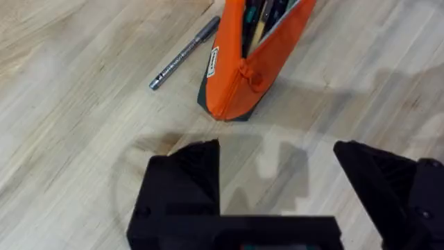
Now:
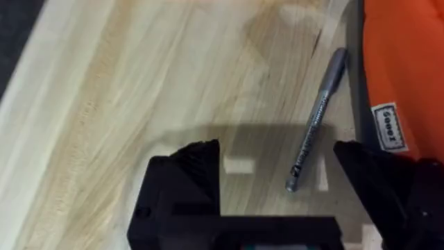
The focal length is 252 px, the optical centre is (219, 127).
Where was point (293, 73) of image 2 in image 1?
[185, 21]
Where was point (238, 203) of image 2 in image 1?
[116, 86]
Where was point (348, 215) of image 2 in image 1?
[181, 115]
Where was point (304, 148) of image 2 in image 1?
[170, 68]
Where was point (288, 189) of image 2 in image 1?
[151, 87]
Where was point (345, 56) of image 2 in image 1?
[217, 22]
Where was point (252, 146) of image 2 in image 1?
[140, 55]
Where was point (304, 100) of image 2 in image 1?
[184, 39]
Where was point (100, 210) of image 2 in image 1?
[13, 58]
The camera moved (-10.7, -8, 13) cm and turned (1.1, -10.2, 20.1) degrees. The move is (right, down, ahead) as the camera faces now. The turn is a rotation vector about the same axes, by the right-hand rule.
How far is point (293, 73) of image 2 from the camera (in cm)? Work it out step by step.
Match in image 1: (185, 21)
Lens distortion: small
Corrected for the turn = (185, 21) rotated by (-1.1, 10.2, -20.1) degrees = (197, 39)
Parallax in x = 197 - 293 = -96 px
Pixels from centre = 197 - 219 = -22 px
Depth = (focal length * move right - pixels from centre * move ahead) / parallax = (252 * (-10.7) - (-22) * 13) / (-96) = (-2696.4 - (-286)) / (-96) = -2410.4 / (-96) = 25.1 cm
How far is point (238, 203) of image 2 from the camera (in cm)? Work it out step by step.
Match in image 1: (116, 86)
Lens distortion: small
Corrected for the turn = (116, 86) rotated by (-1.1, 10.2, -20.1) degrees = (158, 121)
Parallax in y = 121 - 203 = -82 px
Pixels from centre = 121 - 127 = -6 px
Depth = (focal length * move down - pixels from centre * move ahead) / parallax = (252 * (-8) - (-6) * 13) / (-82) = (-2016 - (-78)) / (-82) = -1938 / (-82) = 23.6 cm
